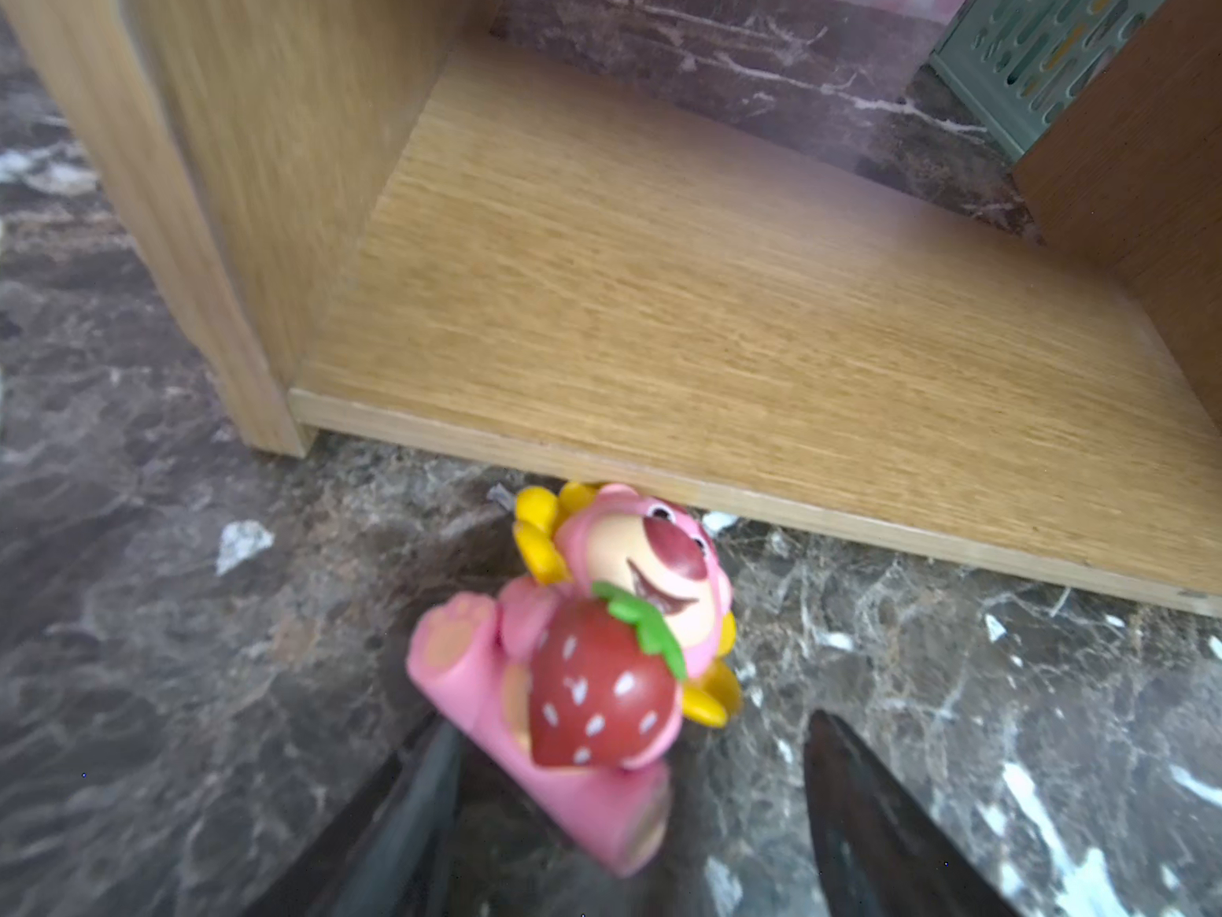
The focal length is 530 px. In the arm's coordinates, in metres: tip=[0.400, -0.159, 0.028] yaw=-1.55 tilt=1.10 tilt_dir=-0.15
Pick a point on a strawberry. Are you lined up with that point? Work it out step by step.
Strawberry: pixel (588, 651)
Spot straight below the gripper: (632, 742)
Gap right in the image ≈ -0.016 m
Gap up in the image ≈ 0.007 m
Image right, in the arm's axes = (cos(yaw), sin(yaw)) = (cos(-1.55), sin(-1.55)) = (0.021, -1.000)
Image up, in the arm's axes = (-sin(yaw), cos(yaw)) = (1.000, 0.021)
Move = gap right × image right + gap up × image up = -0.016 × (0.021, -1.000) + 0.007 × (1.000, 0.021) = (0.007, 0.016) m
Target = tip + move = (0.400, -0.159) + (0.007, 0.016) = (0.407, -0.143) m
Distance to move = √(0.007² + 0.016²) = 0.017 m
Lined up (within 0.02 m)? 0.017 < 0.02, so yes
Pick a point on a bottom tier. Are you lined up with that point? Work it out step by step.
Bottom tier: pixel (710, 301)
Spot straight below the gripper: (632, 742)
Gap right in the image ≈ 0.020 m
Gap up in the image ≈ 0.105 m
Image right, in the arm's axes = (cos(yaw), sin(yaw)) = (cos(-1.55), sin(-1.55)) = (0.021, -1.000)
Image up, in the arm's axes = (-sin(yaw), cos(yaw)) = (1.000, 0.021)
Move = gap right × image right + gap up × image up = 0.020 × (0.021, -1.000) + 0.105 × (1.000, 0.021) = (0.105, -0.018) m
Target = tip + move = (0.400, -0.159) + (0.105, -0.018) = (0.505, -0.177) m
Distance to move = √(0.105² + (-0.018)²) = 0.107 m
Lined up (within 0.02 m)? 0.107 ≥ 0.02, so no
